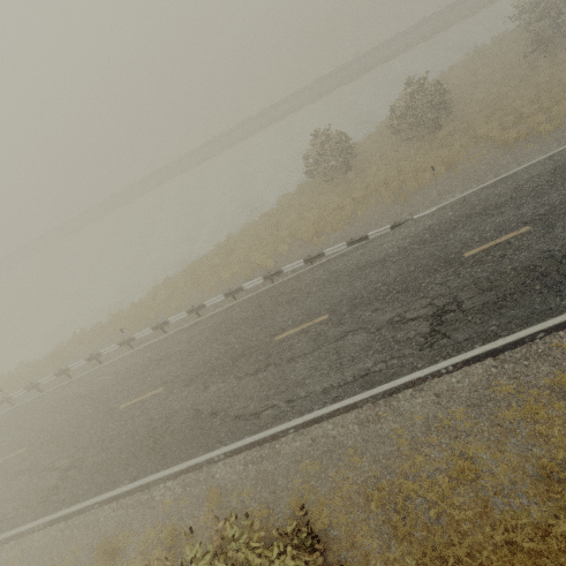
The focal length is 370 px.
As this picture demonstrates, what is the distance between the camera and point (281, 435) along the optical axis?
11.5m

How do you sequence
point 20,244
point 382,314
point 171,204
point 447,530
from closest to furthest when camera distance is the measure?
point 447,530
point 382,314
point 171,204
point 20,244

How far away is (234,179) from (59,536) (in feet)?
91.6

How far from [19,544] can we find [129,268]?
19.5m

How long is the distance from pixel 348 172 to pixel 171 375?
51.1 feet

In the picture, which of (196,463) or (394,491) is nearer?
(394,491)

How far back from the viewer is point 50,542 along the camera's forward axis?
12.0 meters

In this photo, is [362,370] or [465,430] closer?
[465,430]

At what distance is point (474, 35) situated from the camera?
107 feet

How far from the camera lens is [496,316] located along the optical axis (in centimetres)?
1142

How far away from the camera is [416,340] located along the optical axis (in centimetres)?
1187

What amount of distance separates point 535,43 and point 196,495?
2866 cm

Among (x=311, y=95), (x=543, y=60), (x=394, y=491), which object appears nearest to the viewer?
(x=394, y=491)

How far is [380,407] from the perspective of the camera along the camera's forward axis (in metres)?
10.9

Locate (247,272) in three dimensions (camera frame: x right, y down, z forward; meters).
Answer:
(-1.89, -0.54, 18.71)

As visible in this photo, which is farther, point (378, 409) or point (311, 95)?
point (311, 95)

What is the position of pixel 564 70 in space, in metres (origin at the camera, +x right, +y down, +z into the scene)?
(14.30, -10.91, 20.23)

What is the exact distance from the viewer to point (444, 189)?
57.5ft

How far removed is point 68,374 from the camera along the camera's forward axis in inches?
735

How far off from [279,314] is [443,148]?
13024 mm
